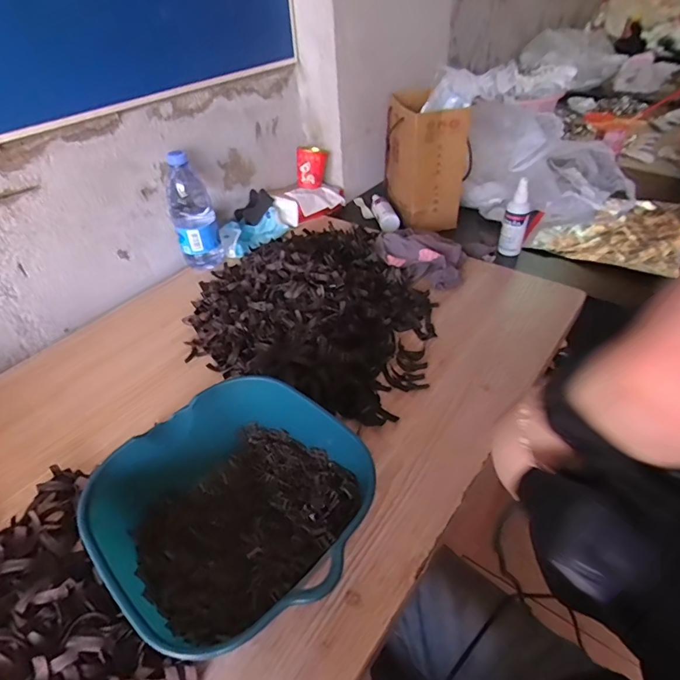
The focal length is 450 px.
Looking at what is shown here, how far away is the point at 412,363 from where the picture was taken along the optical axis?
57.9 centimetres

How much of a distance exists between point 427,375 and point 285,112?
0.65 meters

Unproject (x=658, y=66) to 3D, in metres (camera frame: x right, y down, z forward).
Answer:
(0.951, -0.817, 1.336)

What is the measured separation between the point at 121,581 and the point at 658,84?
2.01 meters

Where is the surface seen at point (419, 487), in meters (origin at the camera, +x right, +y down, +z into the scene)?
(0.079, 0.147, 0.445)

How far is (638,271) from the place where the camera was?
0.73 metres

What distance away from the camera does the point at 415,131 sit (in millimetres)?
763

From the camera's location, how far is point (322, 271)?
65.2 cm

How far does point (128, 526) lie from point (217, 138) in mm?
661

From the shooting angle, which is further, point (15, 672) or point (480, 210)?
point (480, 210)

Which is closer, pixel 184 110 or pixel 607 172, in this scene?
pixel 184 110

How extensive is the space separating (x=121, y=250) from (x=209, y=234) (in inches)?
5.56

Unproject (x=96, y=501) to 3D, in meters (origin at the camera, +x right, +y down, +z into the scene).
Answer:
(-0.204, 0.135, 0.374)

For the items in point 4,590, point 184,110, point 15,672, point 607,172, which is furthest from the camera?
point 607,172

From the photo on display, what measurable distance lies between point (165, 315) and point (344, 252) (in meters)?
0.30

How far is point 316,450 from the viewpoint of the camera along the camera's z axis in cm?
44.4

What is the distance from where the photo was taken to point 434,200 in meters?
0.85

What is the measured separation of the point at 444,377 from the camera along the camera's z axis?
0.56m

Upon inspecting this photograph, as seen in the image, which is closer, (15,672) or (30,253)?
(15,672)

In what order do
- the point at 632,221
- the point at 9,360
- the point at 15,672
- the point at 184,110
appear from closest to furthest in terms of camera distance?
the point at 15,672
the point at 9,360
the point at 184,110
the point at 632,221

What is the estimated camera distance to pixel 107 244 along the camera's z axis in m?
0.70

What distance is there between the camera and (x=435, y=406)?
52.9 cm

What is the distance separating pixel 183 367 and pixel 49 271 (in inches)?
9.91
